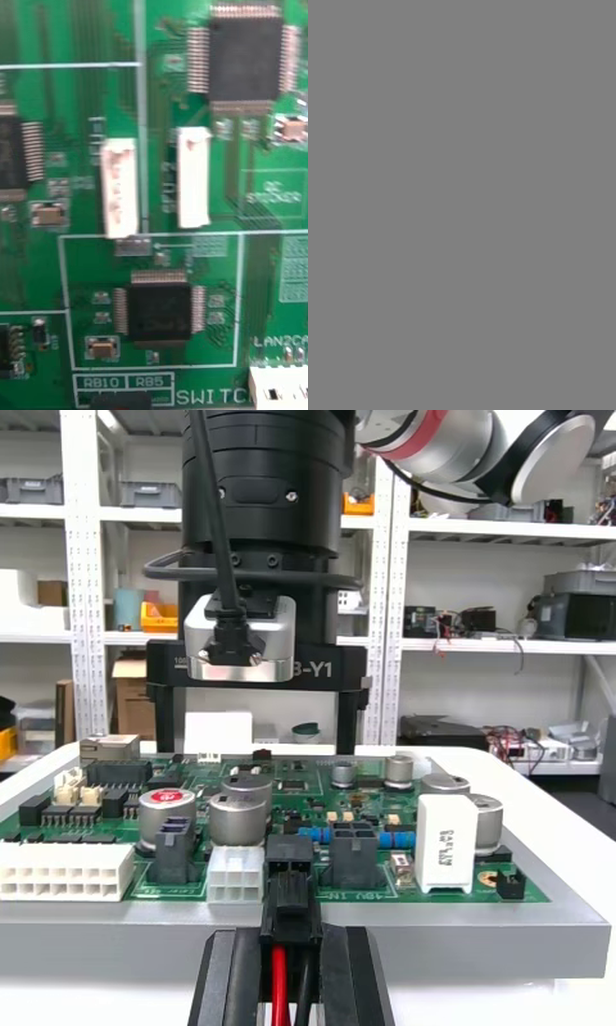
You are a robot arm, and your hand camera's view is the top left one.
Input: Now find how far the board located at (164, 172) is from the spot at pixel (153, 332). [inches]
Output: About 1.0 in
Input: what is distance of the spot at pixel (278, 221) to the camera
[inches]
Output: About 2.4 in
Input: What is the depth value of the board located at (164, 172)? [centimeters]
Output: About 5.8 cm
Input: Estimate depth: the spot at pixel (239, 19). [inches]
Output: About 2.0 in
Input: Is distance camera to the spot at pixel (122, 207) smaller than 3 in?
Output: Yes
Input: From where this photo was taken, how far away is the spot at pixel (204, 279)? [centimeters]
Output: About 6.4 cm
